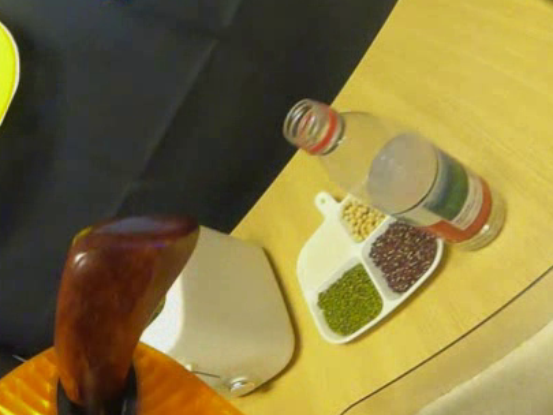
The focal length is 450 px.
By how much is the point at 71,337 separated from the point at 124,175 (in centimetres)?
66.6

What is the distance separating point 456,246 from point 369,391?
6.55 inches

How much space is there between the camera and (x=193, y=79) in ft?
2.13

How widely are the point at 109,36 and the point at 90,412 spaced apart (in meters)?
0.63

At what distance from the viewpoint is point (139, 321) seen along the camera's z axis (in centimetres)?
9.8

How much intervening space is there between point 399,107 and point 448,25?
5.43 inches

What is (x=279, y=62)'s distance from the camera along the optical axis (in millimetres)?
658

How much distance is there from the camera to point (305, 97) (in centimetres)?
70.2

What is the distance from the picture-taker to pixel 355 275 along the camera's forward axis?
47.1 cm

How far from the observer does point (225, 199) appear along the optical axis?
2.586 feet

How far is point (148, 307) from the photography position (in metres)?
0.10

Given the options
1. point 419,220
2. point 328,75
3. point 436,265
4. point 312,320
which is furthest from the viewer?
point 328,75

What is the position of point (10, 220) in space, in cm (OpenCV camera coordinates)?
(-48.7, 3.8, 70.9)

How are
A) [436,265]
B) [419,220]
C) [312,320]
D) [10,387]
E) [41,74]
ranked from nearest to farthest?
[10,387] < [419,220] < [436,265] < [312,320] < [41,74]

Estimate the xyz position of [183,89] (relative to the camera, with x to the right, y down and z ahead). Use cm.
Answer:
(-13.9, -20.8, 65.4)

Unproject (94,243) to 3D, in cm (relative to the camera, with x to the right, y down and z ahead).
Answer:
(-3.7, 0.9, 8.6)

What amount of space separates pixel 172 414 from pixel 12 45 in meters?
0.68

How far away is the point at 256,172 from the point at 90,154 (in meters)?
0.29

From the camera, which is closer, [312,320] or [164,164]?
[312,320]

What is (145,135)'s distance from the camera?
685 millimetres

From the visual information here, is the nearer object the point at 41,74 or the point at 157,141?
the point at 41,74

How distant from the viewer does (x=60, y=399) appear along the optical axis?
0.317 ft

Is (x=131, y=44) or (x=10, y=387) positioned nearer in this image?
(x=10, y=387)
